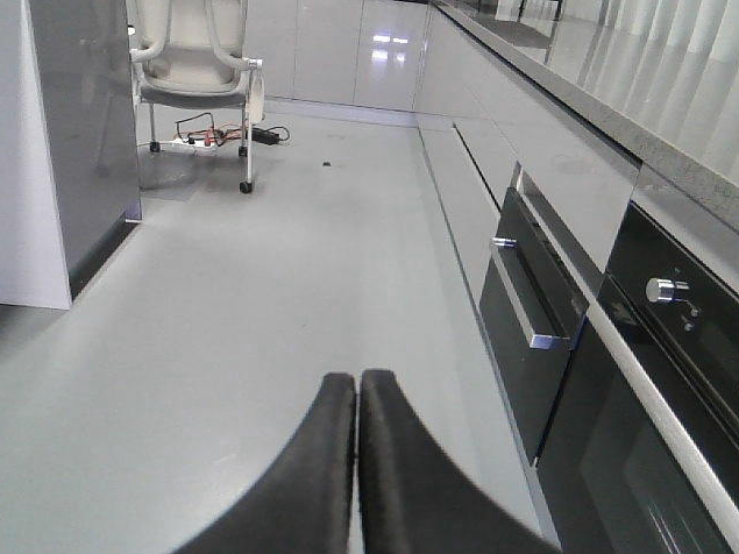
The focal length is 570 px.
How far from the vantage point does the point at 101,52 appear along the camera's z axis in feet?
5.612

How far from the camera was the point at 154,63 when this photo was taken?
228.7 centimetres

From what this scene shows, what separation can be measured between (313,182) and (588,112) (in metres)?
1.916

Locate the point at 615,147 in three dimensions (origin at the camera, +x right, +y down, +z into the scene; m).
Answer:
(0.381, -0.202, 0.901)

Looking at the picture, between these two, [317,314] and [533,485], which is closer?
[533,485]

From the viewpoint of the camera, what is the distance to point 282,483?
0.255 ft

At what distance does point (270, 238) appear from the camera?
7.225 ft

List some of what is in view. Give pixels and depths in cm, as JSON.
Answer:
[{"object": "white wheeled chair", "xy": [196, 63], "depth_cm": 230.4}]

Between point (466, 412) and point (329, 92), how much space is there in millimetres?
2912

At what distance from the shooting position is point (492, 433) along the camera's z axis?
1427 mm

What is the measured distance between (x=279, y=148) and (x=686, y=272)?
2.732 meters

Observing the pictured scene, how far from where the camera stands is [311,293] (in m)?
1.880

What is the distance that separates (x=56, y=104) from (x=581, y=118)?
1.278 m

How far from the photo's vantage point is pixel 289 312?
1774mm

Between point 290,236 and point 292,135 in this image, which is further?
point 292,135

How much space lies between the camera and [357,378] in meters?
0.110

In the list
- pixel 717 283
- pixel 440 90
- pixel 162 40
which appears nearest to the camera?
pixel 717 283

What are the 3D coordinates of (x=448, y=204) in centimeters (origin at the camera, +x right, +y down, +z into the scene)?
(33.3, -30.6, 241.9)
